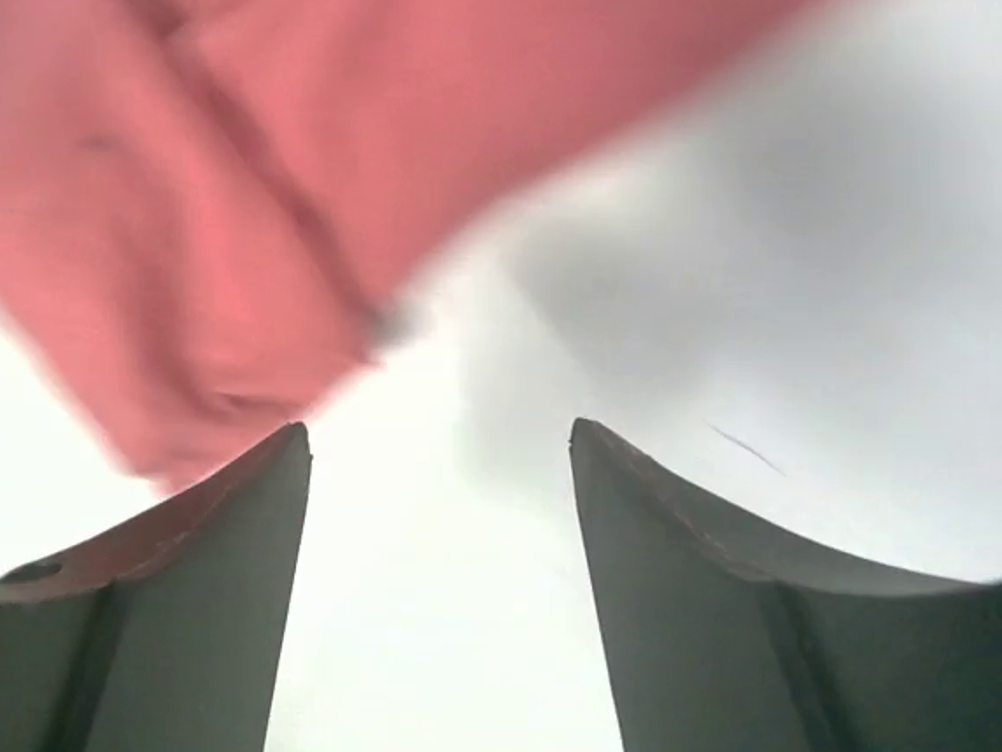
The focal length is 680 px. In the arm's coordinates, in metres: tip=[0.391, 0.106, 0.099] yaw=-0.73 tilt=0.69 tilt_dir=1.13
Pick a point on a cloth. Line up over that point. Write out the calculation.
Cloth: at (188, 146)
Where the gripper would land: (507, 349)
Gap right in the picture: about -0.110 m
Gap up in the picture: about 0.069 m
Picture right, in the arm's axes = (cos(yaw), sin(yaw)) = (cos(-0.73), sin(-0.73)) = (0.745, -0.667)
Picture up, in the arm's axes = (-sin(yaw), cos(yaw)) = (0.667, 0.745)
Move = gap right * picture right + gap up * picture up = -0.110 * (0.745, -0.667) + 0.069 * (0.667, 0.745) = (-0.036, 0.125) m
Target = tip + move = (0.391, 0.106) + (-0.036, 0.125) = (0.355, 0.231) m
Distance to move = sqrt((-0.036)^2 + 0.125^2) = 0.130 m
Lined up before moving (within 0.02 m)? 0.130 >= 0.02, so no
